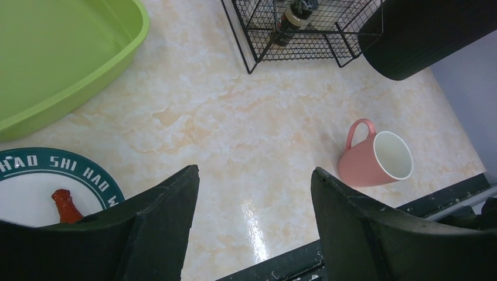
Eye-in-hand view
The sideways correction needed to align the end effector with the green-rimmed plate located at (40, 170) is 10 inches left.
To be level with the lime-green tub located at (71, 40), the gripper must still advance 11 inches.
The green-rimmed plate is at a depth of 12 inches.
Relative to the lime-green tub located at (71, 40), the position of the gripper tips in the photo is lower.
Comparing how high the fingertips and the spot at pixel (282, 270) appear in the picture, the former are higher.
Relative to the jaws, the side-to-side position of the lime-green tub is 11 inches left.
